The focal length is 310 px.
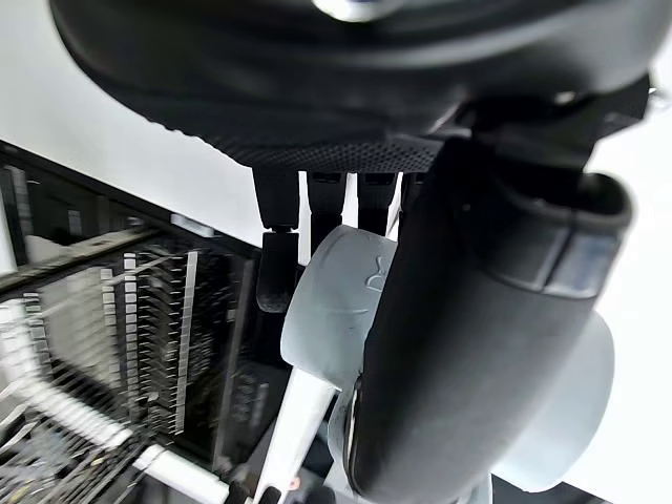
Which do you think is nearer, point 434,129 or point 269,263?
point 434,129

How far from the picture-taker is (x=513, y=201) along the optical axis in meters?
0.04

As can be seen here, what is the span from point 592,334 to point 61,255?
477mm

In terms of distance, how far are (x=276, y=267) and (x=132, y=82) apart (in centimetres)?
9.8

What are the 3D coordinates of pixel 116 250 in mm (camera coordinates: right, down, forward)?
(-301, -22, 398)

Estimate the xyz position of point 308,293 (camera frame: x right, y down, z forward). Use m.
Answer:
(-0.017, 0.010, 0.119)

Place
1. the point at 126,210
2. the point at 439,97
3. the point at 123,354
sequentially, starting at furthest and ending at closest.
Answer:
1. the point at 123,354
2. the point at 126,210
3. the point at 439,97

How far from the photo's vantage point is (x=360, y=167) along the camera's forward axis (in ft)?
0.31

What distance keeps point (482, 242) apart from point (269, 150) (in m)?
0.06

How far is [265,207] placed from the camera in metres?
0.14

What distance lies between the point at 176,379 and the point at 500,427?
65.0 cm

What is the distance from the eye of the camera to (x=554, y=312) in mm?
43

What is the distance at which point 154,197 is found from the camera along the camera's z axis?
0.43m

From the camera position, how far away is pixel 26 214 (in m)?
0.52

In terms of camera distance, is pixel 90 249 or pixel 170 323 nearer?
pixel 90 249

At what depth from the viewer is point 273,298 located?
137 millimetres

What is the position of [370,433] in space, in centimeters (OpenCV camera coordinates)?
(0.4, 3.4, 6.4)

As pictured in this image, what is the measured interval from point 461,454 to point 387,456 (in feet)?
0.05

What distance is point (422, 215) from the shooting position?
1.94 inches

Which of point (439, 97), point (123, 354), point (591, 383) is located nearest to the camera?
point (439, 97)

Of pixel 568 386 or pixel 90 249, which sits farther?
pixel 90 249

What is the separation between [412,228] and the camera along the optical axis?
0.05 meters
